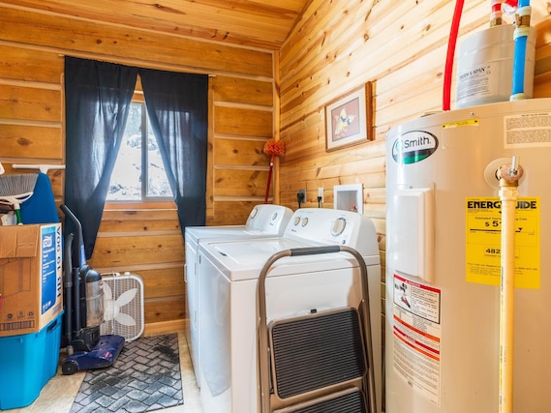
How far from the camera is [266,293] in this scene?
40.9 inches

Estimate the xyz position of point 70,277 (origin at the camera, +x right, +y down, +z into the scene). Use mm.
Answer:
(-1481, 509, 2044)

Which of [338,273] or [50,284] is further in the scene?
[50,284]

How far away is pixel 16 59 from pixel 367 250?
289cm

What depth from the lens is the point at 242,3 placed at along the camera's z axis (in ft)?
7.72

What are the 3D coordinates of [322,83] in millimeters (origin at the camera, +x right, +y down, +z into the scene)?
(342, -895, 2138)

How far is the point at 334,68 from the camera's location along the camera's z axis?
1.99m

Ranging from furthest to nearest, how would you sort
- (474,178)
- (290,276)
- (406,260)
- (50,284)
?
(50,284)
(290,276)
(406,260)
(474,178)

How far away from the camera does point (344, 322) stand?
1.15 meters

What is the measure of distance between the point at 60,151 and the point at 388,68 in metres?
2.46

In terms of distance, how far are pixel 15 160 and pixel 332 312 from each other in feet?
8.47

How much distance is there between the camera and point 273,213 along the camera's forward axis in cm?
215

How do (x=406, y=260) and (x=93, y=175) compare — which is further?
(x=93, y=175)

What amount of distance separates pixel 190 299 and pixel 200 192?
1025mm

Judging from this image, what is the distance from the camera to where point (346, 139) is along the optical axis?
1834 mm

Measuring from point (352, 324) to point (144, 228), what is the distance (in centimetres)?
201

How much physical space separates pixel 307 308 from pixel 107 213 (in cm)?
205

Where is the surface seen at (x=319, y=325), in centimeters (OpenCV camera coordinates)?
(16, 45, 110)

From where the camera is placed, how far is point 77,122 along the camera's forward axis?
2282mm

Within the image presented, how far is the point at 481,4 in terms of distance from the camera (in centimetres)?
111

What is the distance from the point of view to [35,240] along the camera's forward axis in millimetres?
1677

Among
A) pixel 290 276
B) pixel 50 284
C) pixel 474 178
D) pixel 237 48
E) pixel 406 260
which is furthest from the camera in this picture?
pixel 237 48

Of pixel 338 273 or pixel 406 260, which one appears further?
pixel 338 273
